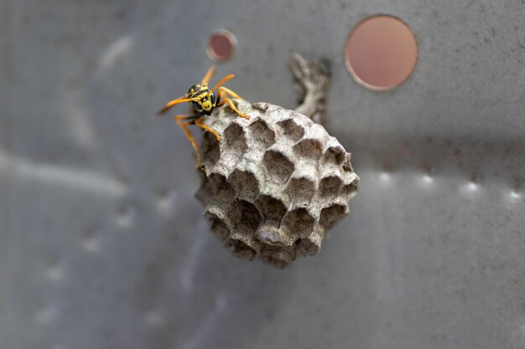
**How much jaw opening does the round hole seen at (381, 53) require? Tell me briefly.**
roughly 1.4 centimeters

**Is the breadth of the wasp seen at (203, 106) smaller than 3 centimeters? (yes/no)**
yes

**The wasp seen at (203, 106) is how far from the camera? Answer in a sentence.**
Its depth is about 11.4 centimeters.

